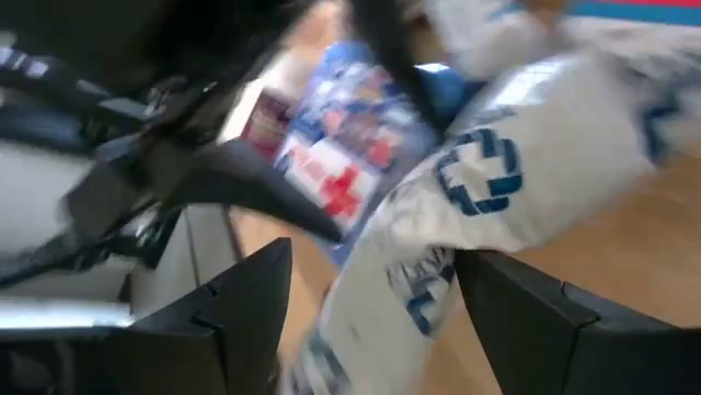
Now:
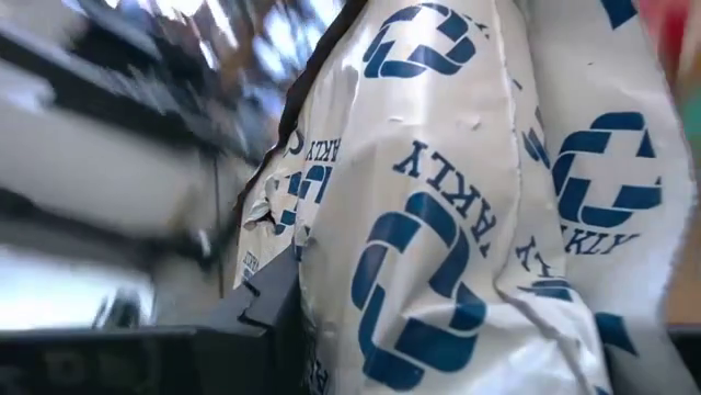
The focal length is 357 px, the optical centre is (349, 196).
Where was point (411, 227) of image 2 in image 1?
moved
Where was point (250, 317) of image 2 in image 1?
on the gripper
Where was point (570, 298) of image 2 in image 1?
moved
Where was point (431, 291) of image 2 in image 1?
moved
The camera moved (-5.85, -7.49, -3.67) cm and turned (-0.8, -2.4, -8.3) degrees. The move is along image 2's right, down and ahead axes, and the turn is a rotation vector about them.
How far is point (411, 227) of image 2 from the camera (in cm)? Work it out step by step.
Match in image 1: it moved, so can't triangulate
Depth by eye ≈ 6.3 cm
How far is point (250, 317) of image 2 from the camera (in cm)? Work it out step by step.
Match in image 1: it moves with the camera, so can't triangulate
Depth by eye ≈ 6.0 cm
